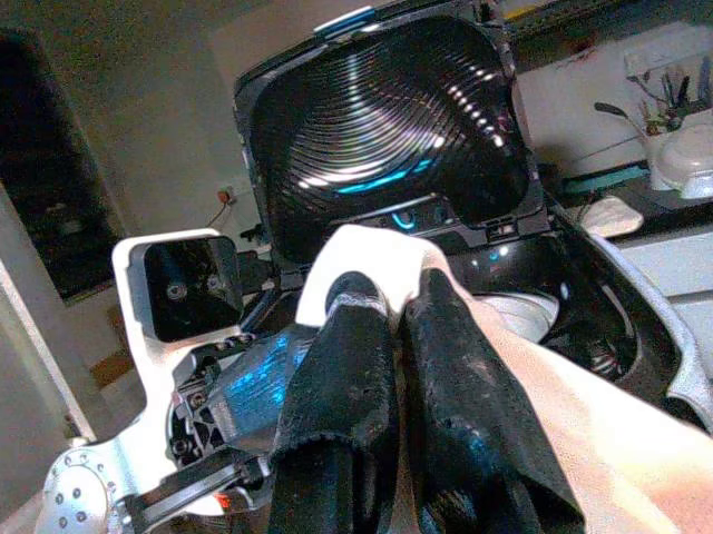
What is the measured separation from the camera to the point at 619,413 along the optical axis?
0.107m

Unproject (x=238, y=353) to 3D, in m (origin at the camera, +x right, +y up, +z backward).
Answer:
(-0.050, -0.039, -0.192)

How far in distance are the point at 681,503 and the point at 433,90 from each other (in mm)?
697

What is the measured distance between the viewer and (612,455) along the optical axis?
0.327 feet

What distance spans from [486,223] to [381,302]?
2.196ft

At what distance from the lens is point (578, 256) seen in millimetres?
614

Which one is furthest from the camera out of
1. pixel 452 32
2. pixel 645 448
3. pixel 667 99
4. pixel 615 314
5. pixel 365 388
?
pixel 667 99

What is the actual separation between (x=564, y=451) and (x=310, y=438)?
6.0 cm

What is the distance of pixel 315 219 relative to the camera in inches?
31.83

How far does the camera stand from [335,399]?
0.061 m

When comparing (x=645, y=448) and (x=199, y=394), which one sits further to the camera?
(x=199, y=394)

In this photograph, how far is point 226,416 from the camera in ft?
0.435

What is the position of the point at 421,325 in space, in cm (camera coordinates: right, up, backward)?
(1.1, -1.1, -7.7)

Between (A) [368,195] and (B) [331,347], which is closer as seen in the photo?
(B) [331,347]

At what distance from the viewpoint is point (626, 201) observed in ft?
3.923

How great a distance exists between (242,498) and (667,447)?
0.127 meters

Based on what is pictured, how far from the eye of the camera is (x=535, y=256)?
0.681 metres

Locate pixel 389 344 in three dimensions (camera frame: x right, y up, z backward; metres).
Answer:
(0.005, -0.013, -0.073)

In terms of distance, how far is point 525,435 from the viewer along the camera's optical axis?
0.058 m

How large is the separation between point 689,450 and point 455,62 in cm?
69.3

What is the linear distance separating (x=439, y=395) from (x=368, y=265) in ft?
0.133

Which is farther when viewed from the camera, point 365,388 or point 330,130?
point 330,130

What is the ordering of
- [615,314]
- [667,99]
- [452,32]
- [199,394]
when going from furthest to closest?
[667,99], [452,32], [615,314], [199,394]
